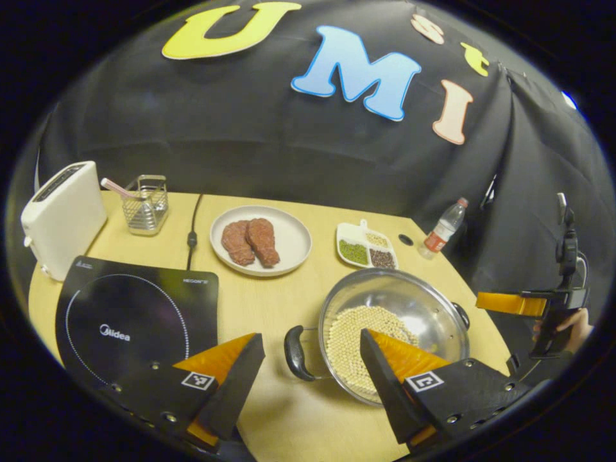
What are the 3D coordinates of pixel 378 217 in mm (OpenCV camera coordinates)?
(252, -54, 699)

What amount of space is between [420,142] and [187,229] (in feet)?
2.560

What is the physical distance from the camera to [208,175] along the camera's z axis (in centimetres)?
51.2

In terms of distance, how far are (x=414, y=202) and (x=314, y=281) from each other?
627mm

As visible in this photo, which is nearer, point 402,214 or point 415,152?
point 415,152

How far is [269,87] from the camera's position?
1.303ft

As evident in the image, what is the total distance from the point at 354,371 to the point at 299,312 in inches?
5.55

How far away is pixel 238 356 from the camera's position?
0.099 meters

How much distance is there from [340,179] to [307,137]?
7.37 inches

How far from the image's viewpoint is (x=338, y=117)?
495 millimetres

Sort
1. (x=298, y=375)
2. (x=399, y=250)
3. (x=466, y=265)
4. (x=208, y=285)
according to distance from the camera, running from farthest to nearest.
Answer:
1. (x=466, y=265)
2. (x=399, y=250)
3. (x=208, y=285)
4. (x=298, y=375)

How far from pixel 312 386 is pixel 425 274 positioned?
441 mm

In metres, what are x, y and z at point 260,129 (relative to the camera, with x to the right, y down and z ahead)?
(-0.127, -0.306, 0.471)

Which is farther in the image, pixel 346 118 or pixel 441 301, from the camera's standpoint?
pixel 346 118

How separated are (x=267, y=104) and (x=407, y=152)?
49.0cm

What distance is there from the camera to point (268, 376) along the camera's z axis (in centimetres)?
20.4

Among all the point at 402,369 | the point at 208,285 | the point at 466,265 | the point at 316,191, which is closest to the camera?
the point at 402,369

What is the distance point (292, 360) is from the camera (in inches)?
6.88

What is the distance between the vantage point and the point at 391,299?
0.336 m

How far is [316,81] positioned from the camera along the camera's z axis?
403 millimetres

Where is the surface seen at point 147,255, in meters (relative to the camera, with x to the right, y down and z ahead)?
(-0.311, 0.050, 0.306)

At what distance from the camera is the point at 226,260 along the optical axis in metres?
0.327

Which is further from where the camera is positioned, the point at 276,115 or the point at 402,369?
the point at 276,115
